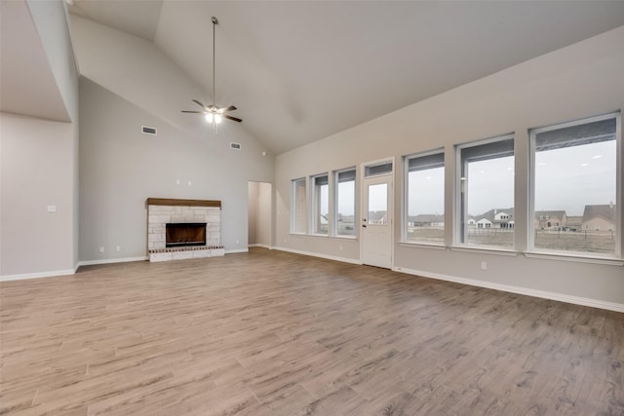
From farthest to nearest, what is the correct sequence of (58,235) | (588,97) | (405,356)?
(58,235) → (588,97) → (405,356)

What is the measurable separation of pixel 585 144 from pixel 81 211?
9249mm

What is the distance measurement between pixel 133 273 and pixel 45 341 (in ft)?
10.0

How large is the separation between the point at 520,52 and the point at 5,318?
714 cm

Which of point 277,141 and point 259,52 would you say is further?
point 277,141

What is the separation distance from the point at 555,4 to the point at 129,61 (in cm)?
825

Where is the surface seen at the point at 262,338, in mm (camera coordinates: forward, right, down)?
(2473, -451, 1197)

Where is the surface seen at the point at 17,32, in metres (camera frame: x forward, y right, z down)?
(2.58, -2.82, -1.68)

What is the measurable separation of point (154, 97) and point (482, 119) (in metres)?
7.45

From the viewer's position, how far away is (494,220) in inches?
172

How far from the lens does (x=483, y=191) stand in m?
4.55

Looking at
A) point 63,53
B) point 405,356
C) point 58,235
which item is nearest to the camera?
point 405,356

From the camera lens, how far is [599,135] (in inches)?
138

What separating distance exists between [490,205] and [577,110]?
162 centimetres

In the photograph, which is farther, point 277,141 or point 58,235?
point 277,141

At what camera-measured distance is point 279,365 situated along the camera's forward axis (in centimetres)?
202

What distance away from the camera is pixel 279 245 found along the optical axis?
29.9 ft

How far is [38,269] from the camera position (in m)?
4.85

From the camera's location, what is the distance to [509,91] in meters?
4.02

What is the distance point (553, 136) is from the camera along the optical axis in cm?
384

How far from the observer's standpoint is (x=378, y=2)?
12.2 feet

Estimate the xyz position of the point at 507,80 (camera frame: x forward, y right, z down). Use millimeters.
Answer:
(4031, 2920, -1908)

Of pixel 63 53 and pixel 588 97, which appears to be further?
pixel 63 53
